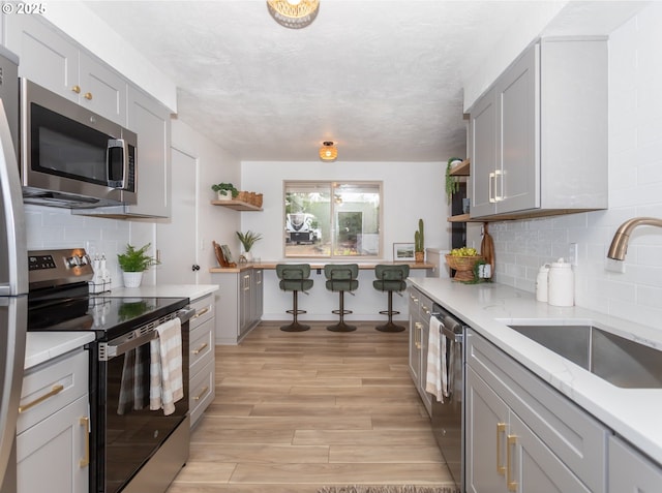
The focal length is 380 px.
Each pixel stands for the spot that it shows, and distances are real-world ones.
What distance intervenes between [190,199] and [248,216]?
1944 millimetres

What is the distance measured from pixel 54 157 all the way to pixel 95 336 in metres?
0.79

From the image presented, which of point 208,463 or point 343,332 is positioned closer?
point 208,463

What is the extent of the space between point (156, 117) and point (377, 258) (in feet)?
13.3

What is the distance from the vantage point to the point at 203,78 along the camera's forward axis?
2.79 metres

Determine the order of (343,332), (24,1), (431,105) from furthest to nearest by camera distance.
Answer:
1. (343,332)
2. (431,105)
3. (24,1)

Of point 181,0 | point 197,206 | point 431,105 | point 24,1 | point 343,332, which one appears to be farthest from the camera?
point 343,332

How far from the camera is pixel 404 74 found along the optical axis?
2.73 meters

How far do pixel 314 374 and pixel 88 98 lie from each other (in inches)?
112

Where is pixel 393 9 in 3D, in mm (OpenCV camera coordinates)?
(318, -1202, 1940)

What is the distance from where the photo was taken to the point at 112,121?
2.10 metres

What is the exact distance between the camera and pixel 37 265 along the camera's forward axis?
1868 millimetres

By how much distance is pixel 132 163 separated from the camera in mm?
2184

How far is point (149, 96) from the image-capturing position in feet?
8.35

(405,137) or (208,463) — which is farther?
(405,137)

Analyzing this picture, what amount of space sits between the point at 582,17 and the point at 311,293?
483 centimetres

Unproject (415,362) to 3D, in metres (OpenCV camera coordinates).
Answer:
(0.69, 0.95, 3.12)

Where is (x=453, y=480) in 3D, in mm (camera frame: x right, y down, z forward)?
(656, 1251, 2045)

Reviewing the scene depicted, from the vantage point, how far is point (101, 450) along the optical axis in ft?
4.70

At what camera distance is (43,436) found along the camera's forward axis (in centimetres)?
119

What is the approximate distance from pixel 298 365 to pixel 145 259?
6.16ft

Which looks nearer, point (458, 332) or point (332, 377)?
point (458, 332)

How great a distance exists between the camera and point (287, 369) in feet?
12.5
